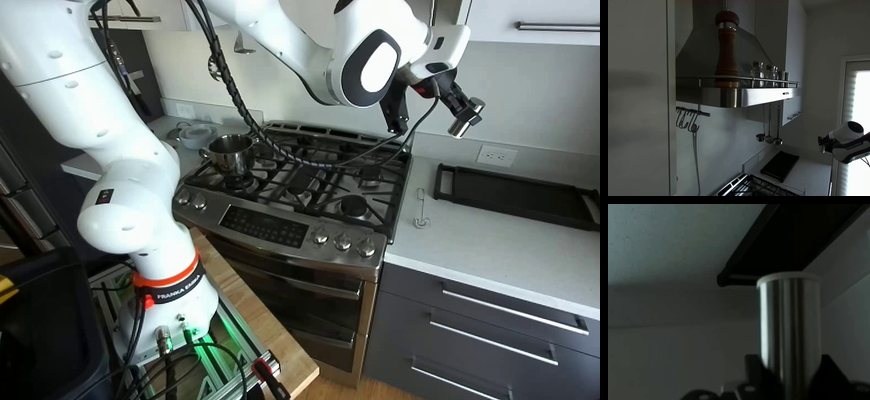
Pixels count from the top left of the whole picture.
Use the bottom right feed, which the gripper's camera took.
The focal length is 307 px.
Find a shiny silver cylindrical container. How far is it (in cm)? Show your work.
Position in the image: (789, 312)
Edges: (761, 359), (822, 357)
Size in the image = √((822 − 761)² + (359 − 357)²) = 61 px
True size ≈ 2.9 cm
Distance from the camera = focal length × true size / size in the image = 307 × 2.9 / 61 = 14.6 cm
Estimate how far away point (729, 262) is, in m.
0.764
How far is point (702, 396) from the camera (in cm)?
11.9
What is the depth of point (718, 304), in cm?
88.4
